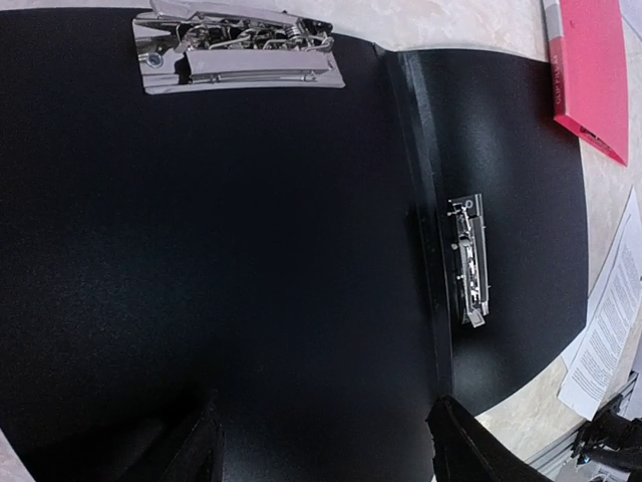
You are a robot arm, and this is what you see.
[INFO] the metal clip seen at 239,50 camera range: 6.0 inches
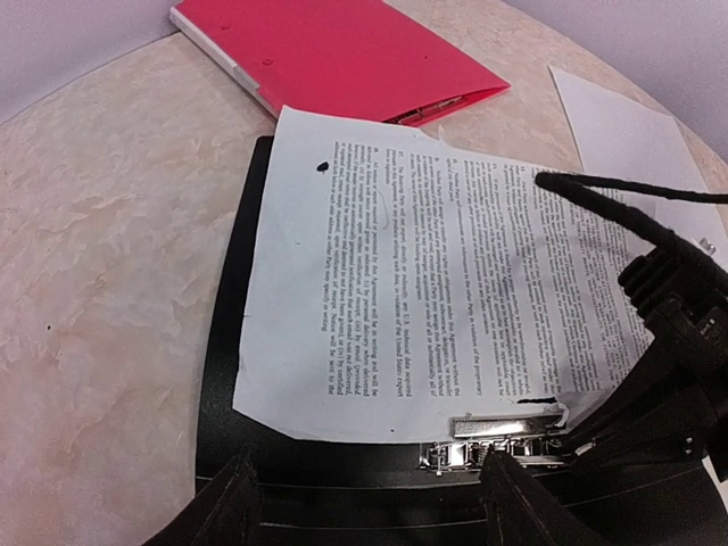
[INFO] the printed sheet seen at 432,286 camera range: 8.5 inches
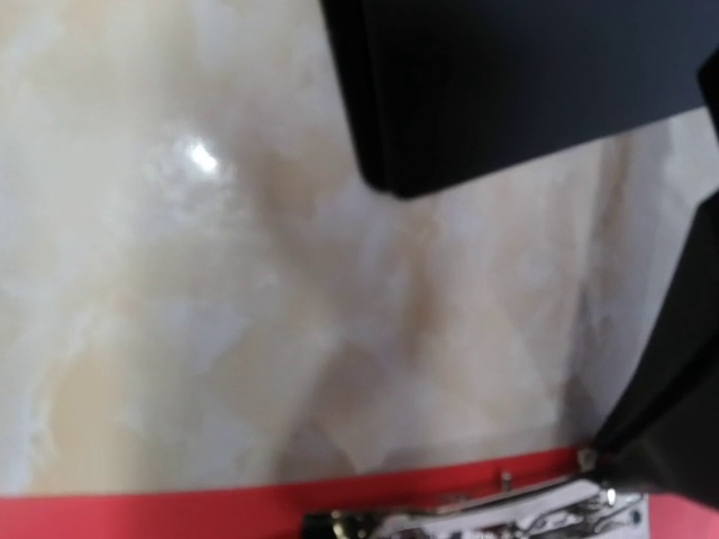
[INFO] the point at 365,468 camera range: 3.9 inches
